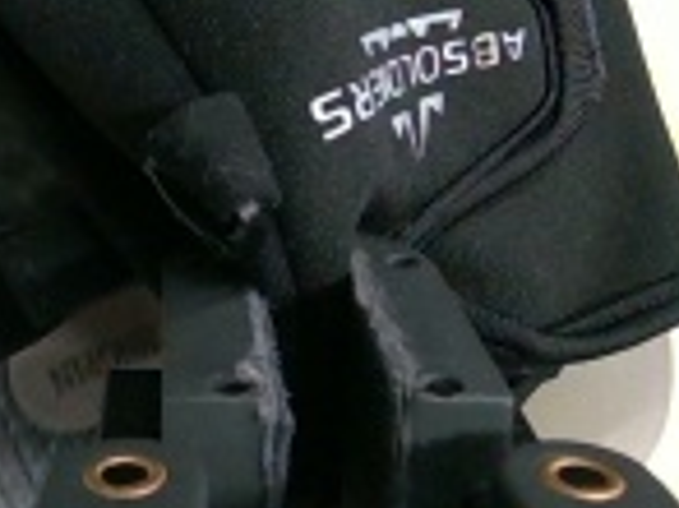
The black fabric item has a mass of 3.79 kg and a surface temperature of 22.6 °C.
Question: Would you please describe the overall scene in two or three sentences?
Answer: A dark two-fingered gripper reaches up from the bottom of the photo, with ragged grey material along the inner edges of its fingers. Beyond it is a large black fabric item with raised seams or cords and upside-down white lettering. Pale surfaces are visible at the right side, and the image is rather blurry.

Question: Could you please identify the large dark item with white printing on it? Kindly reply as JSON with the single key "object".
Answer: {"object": "black fabric item, possibly a bag or piece of gear"}

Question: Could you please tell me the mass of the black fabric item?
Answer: The black fabric item has a mass of 3.79 kg.

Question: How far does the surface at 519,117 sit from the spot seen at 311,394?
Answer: 5.1 cm

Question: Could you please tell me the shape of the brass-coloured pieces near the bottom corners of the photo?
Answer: Round rings

